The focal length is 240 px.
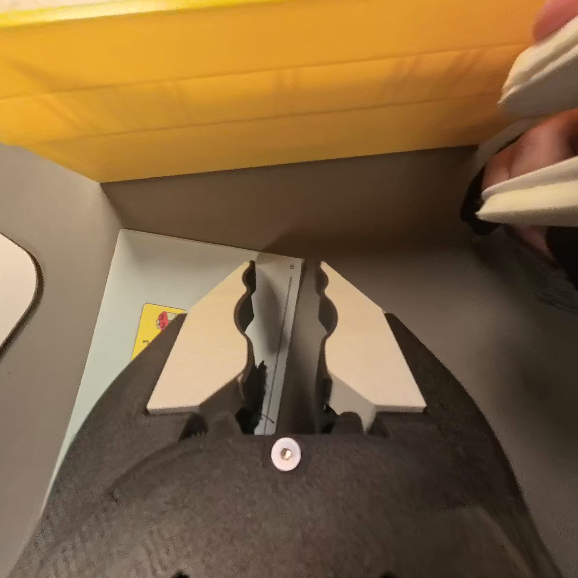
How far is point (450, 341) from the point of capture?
150 millimetres

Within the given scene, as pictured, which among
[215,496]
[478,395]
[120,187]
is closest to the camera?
[215,496]

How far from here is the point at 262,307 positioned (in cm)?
15.5

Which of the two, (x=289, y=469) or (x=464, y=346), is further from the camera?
(x=464, y=346)

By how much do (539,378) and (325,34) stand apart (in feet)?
0.674

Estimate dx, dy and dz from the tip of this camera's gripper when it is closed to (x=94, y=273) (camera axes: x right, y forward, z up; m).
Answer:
(-0.129, 0.009, -0.005)

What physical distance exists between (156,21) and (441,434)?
13.2 cm

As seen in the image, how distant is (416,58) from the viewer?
0.089 m

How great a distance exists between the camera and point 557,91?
0.062m

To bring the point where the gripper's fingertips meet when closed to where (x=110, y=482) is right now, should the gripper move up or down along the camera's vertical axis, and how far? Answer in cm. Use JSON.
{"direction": "down", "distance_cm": 5.4}

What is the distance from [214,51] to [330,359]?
10.6 centimetres

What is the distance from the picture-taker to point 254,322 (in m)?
0.155

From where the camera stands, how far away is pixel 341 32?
7.6 centimetres

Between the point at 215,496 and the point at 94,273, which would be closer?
the point at 215,496

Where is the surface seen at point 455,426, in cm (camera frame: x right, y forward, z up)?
(4.0, 5.9, -3.3)

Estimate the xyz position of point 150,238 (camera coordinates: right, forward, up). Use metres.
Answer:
(-0.092, 0.162, 0.034)

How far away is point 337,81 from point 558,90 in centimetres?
6.8

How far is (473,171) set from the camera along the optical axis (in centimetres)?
16.2

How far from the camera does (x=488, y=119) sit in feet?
0.444

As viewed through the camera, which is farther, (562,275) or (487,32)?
(562,275)

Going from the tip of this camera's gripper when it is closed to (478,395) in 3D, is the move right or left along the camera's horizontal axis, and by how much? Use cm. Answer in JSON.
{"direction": "right", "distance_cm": 11.4}

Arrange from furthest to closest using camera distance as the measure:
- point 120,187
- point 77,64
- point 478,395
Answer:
point 120,187
point 478,395
point 77,64

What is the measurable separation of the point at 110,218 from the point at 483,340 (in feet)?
0.836

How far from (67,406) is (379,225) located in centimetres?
23.0

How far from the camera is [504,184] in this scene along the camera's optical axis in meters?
0.065

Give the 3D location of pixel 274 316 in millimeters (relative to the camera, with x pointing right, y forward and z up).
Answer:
(-9, 155, -17)

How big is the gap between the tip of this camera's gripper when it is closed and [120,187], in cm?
13.0
